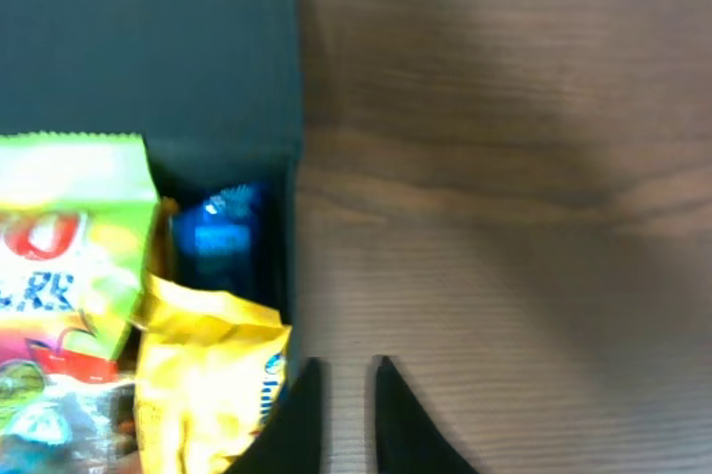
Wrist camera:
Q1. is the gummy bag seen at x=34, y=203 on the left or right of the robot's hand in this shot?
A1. Left.

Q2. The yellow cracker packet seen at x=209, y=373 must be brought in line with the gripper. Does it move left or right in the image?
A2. Right.

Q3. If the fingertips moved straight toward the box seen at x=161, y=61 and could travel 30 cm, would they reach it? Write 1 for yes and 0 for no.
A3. 1

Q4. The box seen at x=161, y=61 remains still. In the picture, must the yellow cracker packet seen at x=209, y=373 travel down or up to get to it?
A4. Up.

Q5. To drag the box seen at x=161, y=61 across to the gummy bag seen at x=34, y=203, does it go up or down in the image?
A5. Down.

